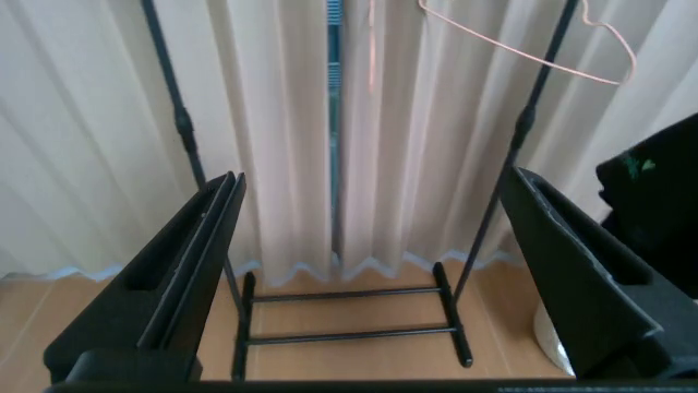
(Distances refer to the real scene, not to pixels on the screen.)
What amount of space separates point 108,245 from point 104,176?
1.211ft

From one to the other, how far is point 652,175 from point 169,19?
3.235 ft

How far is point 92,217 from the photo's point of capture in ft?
3.960

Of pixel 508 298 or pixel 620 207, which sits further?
pixel 508 298

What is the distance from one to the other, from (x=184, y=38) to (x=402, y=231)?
89.7cm

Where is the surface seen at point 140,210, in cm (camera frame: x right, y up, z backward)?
(-66.9, -4.6, -116.0)

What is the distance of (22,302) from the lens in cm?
134.3

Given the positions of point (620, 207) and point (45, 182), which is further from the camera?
point (45, 182)

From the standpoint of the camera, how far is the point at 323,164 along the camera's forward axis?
104.6cm

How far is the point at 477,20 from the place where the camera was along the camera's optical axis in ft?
2.762

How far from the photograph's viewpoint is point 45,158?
1023 mm

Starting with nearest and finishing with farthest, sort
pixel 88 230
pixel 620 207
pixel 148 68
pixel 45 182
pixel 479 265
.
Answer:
pixel 620 207 < pixel 148 68 < pixel 45 182 < pixel 88 230 < pixel 479 265

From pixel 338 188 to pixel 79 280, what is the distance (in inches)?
45.15

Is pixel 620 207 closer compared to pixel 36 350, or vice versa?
pixel 620 207

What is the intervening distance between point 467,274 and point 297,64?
2.705 ft

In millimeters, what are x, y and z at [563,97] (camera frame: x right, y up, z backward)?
(593, 267, -969)

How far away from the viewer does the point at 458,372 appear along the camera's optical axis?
117.6 centimetres

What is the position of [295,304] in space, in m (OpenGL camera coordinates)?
(-0.193, -0.411, -1.362)

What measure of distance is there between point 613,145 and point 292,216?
42.11 inches

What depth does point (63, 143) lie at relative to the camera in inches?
39.00

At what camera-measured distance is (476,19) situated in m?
0.840

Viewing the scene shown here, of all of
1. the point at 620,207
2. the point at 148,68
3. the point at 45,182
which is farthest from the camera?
the point at 45,182

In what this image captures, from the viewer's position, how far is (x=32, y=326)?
1.272m
